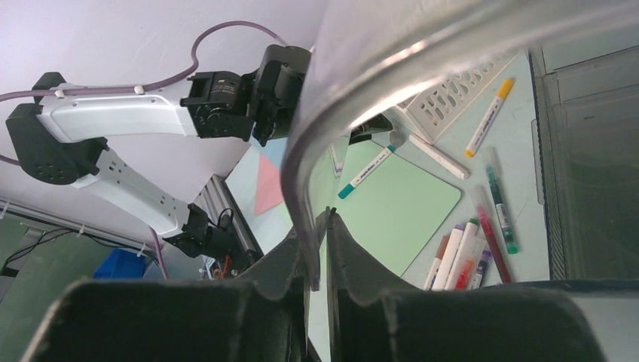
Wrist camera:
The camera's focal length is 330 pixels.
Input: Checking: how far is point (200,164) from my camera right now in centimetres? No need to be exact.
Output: About 94 centimeters
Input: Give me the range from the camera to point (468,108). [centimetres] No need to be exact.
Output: About 48 centimeters
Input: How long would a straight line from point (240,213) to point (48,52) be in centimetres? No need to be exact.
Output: About 52 centimeters
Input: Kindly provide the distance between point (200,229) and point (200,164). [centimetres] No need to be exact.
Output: About 34 centimeters
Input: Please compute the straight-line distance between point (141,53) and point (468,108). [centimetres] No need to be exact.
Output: About 72 centimeters
